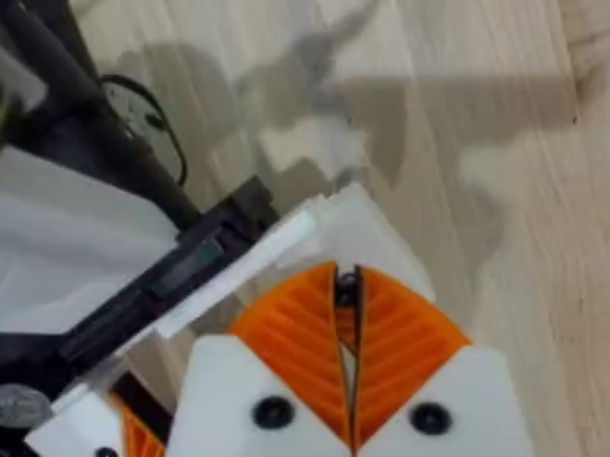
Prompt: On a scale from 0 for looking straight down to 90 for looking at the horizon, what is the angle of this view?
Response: Around 13°.

